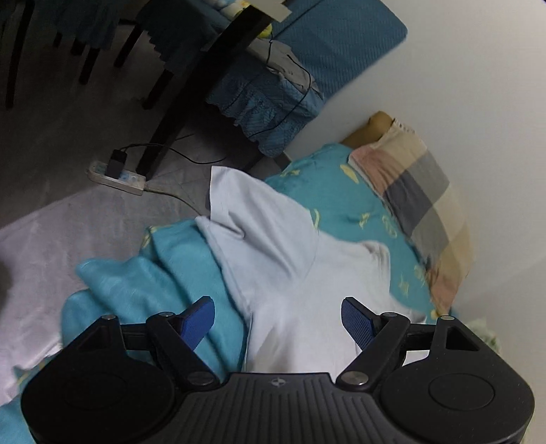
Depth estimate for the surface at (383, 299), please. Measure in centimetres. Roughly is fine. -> 42 centimetres.
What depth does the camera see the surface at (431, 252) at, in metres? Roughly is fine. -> 0.82 metres.
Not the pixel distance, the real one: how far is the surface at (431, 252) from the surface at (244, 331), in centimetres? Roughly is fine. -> 85 centimetres.
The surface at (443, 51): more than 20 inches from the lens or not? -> Yes.
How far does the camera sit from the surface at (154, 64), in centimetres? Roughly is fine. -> 103 centimetres.
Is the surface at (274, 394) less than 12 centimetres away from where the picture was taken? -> Yes.
